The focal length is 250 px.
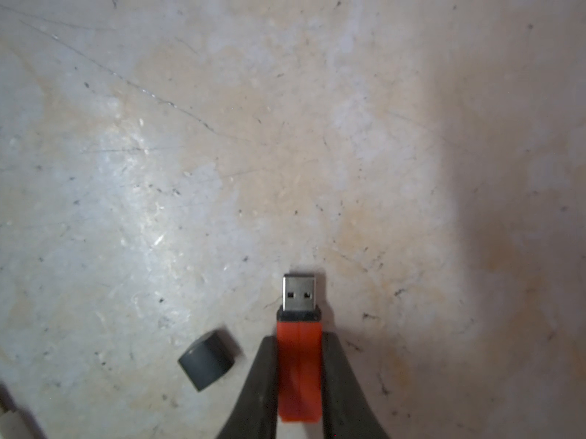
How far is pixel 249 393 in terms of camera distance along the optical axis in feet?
0.220

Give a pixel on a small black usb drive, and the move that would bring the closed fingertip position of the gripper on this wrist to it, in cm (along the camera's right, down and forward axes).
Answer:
(299,295), offset (0.0, -2.3, -0.4)

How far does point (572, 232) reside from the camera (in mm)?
94

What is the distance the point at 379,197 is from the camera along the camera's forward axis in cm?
9.5

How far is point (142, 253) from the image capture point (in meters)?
0.100

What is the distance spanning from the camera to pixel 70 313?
0.338ft

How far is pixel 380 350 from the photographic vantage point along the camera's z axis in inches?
3.98

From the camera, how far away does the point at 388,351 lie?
10.1 cm

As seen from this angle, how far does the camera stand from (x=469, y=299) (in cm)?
9.8

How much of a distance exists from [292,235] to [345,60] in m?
0.065

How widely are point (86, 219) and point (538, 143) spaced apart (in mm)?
178

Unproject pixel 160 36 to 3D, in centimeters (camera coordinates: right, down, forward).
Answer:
(-5.0, -6.4, 9.2)

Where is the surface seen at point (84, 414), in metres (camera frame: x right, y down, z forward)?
(-0.089, 0.077, 0.107)

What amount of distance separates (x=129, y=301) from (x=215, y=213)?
0.050 meters

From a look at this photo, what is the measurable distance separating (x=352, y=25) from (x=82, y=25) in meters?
0.101
